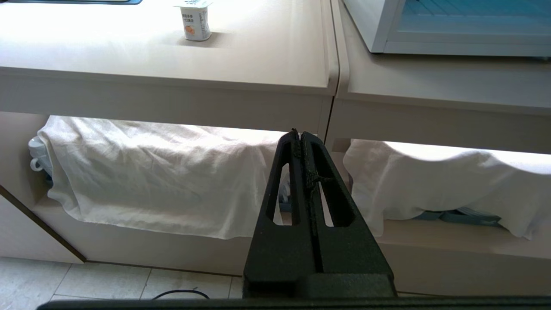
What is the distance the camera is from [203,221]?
2.665 feet

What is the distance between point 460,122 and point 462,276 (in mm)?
713

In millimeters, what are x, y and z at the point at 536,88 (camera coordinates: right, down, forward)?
(414, -108, 447)

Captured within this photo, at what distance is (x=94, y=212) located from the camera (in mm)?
833

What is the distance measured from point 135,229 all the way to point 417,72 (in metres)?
0.867

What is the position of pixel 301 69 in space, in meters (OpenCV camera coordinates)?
(0.039, -0.142, 0.461)

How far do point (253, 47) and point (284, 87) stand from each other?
0.435ft

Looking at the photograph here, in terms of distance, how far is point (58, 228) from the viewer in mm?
913

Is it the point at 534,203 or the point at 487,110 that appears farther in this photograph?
the point at 534,203

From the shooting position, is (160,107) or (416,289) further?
(416,289)

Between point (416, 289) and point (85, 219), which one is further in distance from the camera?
point (416, 289)

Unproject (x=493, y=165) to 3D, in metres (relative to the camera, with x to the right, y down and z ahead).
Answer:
(0.528, 0.024, 0.680)

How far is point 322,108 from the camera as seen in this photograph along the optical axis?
1.520ft

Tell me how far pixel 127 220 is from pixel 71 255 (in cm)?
43.2

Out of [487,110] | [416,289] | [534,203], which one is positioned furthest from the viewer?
[416,289]

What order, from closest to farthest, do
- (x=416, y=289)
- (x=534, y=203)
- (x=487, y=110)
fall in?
1. (x=487, y=110)
2. (x=534, y=203)
3. (x=416, y=289)

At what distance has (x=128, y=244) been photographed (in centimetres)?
95.8

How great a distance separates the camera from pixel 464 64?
1.597 ft

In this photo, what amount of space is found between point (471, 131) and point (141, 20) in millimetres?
665

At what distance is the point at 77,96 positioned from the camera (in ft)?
1.576

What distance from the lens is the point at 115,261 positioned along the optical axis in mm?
1097

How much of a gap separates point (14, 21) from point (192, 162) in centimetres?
46.1

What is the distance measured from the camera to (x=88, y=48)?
0.497 metres
